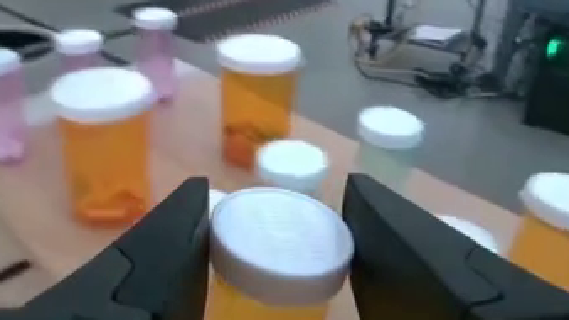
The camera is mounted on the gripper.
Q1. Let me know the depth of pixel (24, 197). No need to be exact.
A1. 27 cm

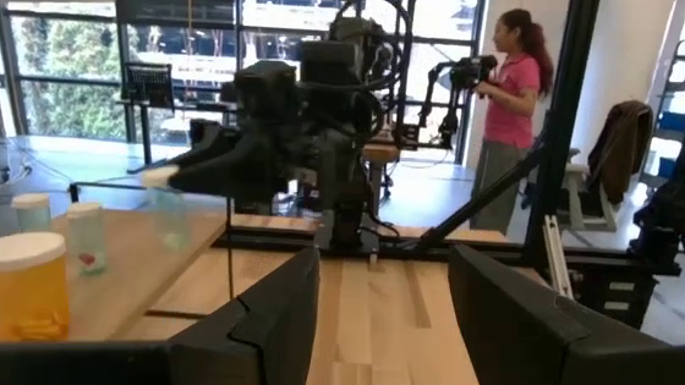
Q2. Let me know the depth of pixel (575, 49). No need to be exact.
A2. 65 cm

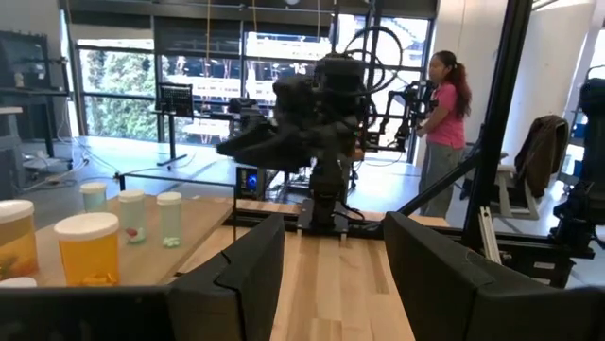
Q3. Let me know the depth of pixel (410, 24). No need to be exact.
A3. 384 cm

